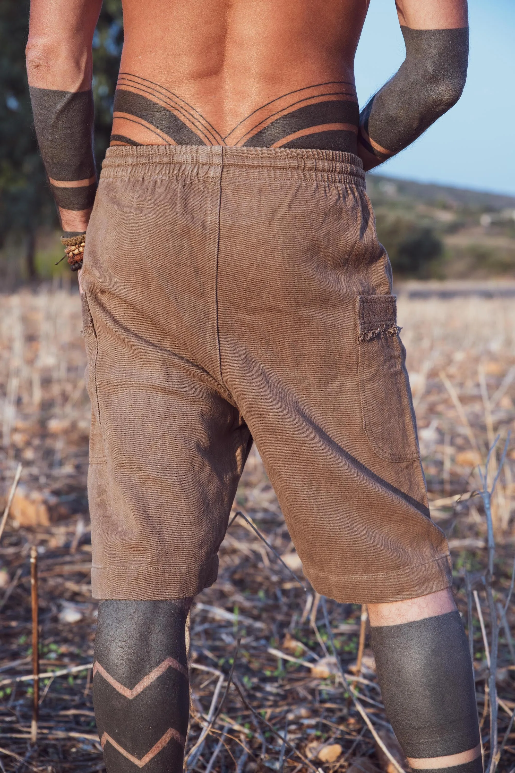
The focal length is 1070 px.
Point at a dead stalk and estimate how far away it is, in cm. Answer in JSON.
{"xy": [35, 641], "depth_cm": 168.3}
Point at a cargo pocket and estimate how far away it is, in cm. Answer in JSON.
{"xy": [91, 386], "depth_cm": 137.7}
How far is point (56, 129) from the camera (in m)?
1.449
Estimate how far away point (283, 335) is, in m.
1.330
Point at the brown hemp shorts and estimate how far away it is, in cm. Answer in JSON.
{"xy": [249, 365], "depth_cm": 132.4}
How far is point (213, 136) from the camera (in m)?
1.355
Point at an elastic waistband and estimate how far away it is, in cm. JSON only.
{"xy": [232, 164], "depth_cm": 131.2}
